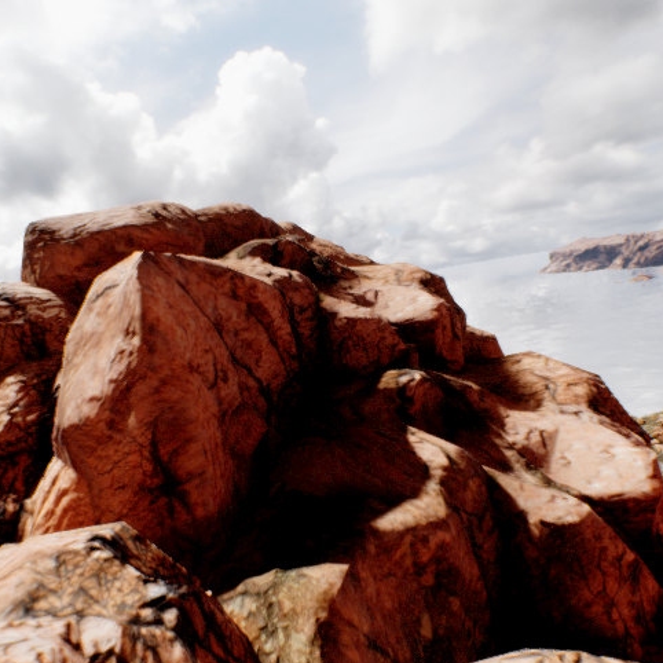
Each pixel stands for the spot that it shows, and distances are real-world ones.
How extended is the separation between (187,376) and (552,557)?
57.4 ft

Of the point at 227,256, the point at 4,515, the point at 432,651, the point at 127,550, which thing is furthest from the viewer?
the point at 227,256

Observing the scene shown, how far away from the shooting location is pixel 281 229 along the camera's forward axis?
4543 centimetres

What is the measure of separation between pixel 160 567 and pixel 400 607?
7.61m

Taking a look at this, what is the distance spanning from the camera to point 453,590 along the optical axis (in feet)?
51.7

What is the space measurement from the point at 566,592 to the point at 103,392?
2092 centimetres

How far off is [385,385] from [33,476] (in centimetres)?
1892

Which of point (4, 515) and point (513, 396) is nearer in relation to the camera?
point (4, 515)

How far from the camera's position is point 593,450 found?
2526 cm

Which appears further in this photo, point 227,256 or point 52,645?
point 227,256

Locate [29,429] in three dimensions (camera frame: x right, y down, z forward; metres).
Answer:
(-15.54, 5.04, 20.93)

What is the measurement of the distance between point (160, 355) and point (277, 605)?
31.4 feet

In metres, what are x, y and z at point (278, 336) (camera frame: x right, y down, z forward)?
(-3.25, 0.33, 25.96)

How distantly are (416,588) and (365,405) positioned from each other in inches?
439

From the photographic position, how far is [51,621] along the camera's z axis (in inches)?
275

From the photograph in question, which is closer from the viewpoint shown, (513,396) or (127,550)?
(127,550)

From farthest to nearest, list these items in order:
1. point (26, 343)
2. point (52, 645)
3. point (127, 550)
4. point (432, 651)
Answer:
point (26, 343)
point (432, 651)
point (127, 550)
point (52, 645)

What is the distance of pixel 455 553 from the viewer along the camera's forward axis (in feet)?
52.9

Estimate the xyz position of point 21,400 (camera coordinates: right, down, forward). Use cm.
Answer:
(-1639, 365, 2155)

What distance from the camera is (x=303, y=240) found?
40.8m

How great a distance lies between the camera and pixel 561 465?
82.1 ft

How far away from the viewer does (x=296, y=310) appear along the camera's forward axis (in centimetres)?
2825

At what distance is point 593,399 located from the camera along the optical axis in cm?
2981
